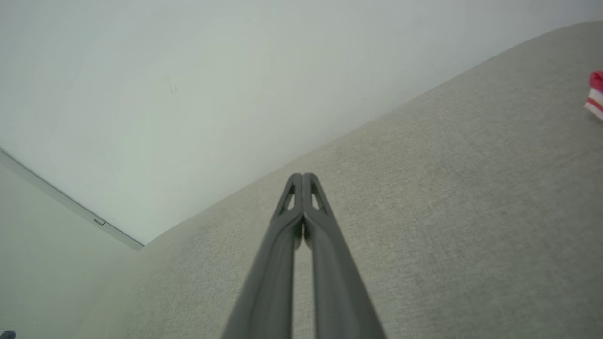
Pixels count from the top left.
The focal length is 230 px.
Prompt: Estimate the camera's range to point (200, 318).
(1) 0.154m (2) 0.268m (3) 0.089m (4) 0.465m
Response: (2)

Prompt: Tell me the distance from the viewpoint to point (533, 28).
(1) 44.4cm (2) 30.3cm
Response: (1)

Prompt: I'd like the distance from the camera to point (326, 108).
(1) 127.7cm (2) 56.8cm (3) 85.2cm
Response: (2)

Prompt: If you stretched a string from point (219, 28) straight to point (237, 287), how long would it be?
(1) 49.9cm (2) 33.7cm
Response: (1)

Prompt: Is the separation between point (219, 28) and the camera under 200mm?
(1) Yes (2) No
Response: (2)

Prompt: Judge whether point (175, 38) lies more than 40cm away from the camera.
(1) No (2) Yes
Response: (2)

